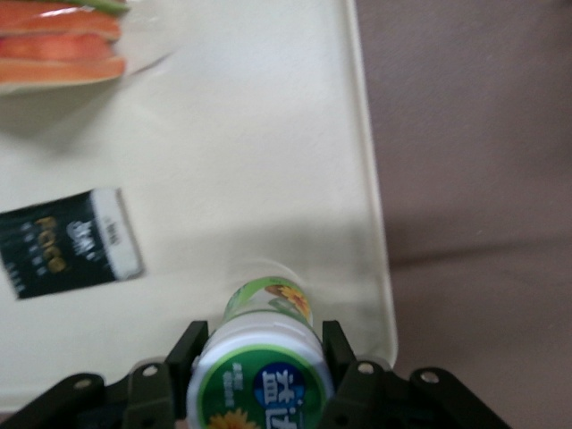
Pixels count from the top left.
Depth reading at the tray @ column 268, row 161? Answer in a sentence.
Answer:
Its depth is about 19.6 cm.
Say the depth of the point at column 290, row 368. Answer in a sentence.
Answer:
The camera is 11.9 cm from the point at column 290, row 368.
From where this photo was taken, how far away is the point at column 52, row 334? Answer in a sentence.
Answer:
I'd estimate 23.9 cm.
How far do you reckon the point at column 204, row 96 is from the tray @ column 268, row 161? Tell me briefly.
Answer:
Around 5.2 cm.
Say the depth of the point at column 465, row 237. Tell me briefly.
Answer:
Depth: 18.8 cm.
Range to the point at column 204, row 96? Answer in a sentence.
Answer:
It's roughly 19.5 cm from the lens.
